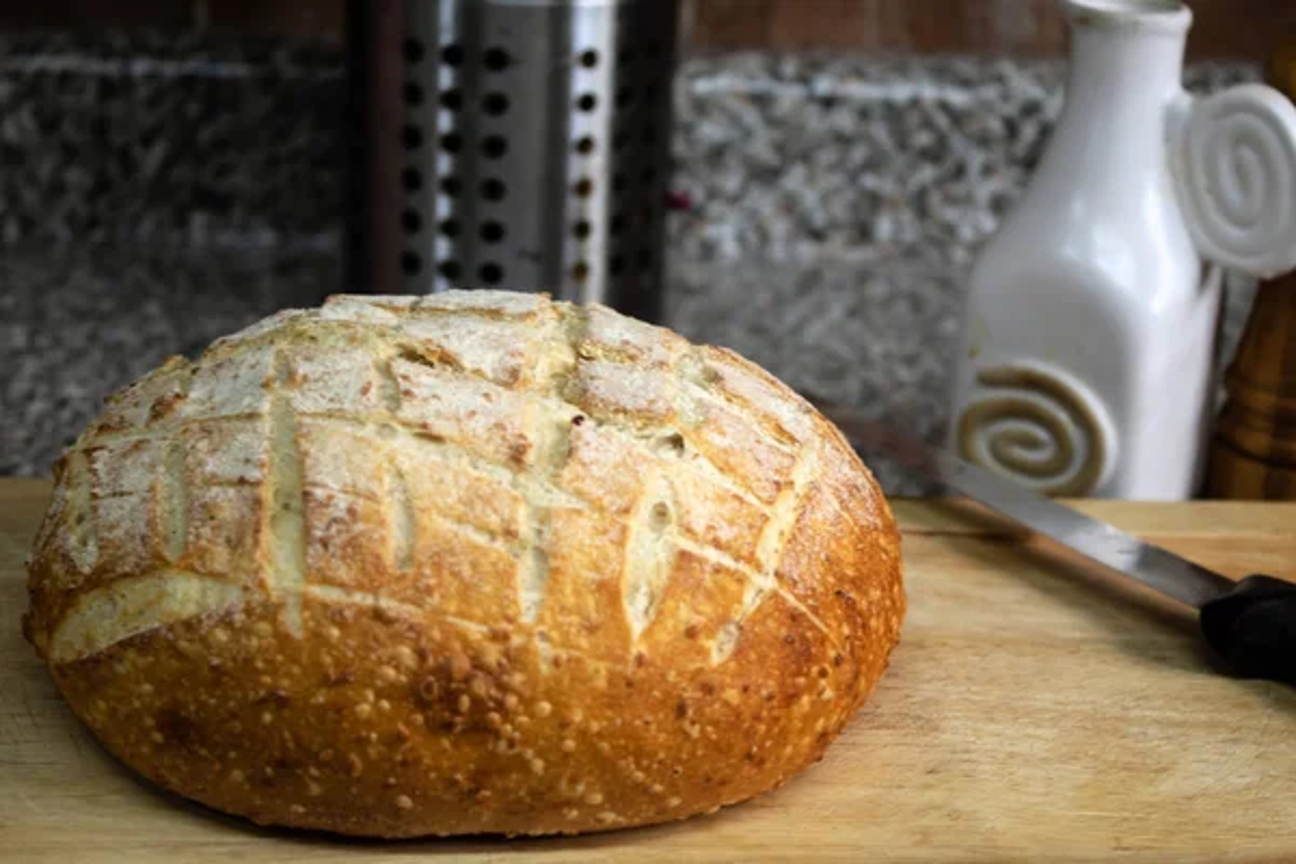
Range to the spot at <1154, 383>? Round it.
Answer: 0.87 meters
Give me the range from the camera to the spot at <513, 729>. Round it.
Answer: 0.67 meters
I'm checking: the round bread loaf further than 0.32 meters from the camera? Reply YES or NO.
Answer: YES
